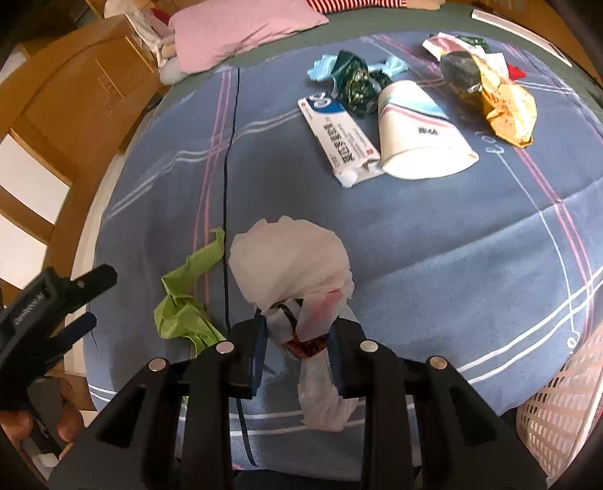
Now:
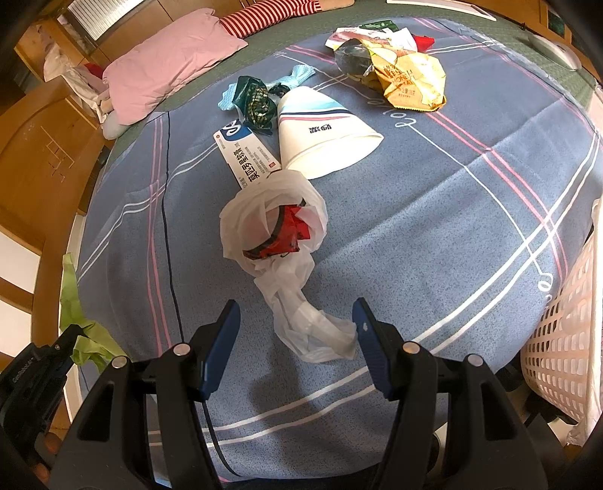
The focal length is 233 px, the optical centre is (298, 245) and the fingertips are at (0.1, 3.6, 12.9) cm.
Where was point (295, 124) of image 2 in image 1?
[403, 118]
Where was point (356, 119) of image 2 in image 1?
[457, 132]
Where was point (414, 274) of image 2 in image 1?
[483, 302]
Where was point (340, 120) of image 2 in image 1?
[445, 129]
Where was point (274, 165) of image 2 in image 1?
[372, 153]
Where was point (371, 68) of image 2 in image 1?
[478, 86]
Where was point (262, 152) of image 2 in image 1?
[358, 134]
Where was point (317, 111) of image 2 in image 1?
[424, 112]
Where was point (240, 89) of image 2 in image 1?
[341, 63]
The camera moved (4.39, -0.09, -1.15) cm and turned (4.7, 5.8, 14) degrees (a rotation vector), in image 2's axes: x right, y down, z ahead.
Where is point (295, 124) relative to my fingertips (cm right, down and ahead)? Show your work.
Same point in image 1: (403, 118)
Lens distortion: too large to triangulate
Depth ≈ 17.7 cm
Right of the camera ≈ -0.3 cm
Down from the camera ≈ -10.2 cm
Offset = (right, down, depth) − fingertips = (-0.3, -10.2, 17.7) − (0.1, 3.6, 12.9) = (-0.4, -13.8, 4.8) cm
Between the fingers? no
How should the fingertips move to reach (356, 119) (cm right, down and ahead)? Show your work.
Same point in image 1: (457, 132)
Lens distortion: too large to triangulate
Depth ≈ 17.8 cm
Right of the camera ≈ 5.0 cm
Down from the camera ≈ -11.0 cm
Offset = (right, down, depth) − fingertips = (5.0, -11.0, 17.8) − (0.1, 3.6, 12.9) = (4.9, -14.6, 4.9) cm
Between the fingers? no
